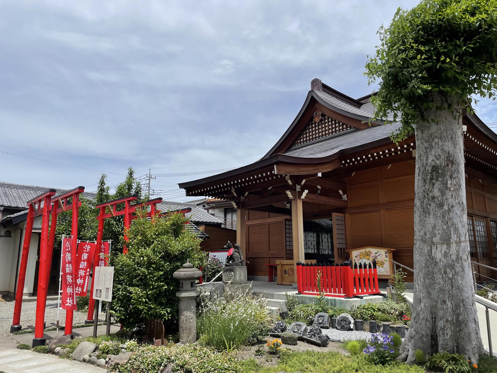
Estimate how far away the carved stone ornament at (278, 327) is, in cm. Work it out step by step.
Opposite edges: (269, 335), (284, 321)
True size ≈ 37.3 cm
Size in the image = sqrt((284 - 269)^2 + (335 - 321)^2) = 21 px
Focal length ≈ 340 px
Depth = focal length * true size / size in the image = 340 * 37.3 / 21 = 603.9 cm
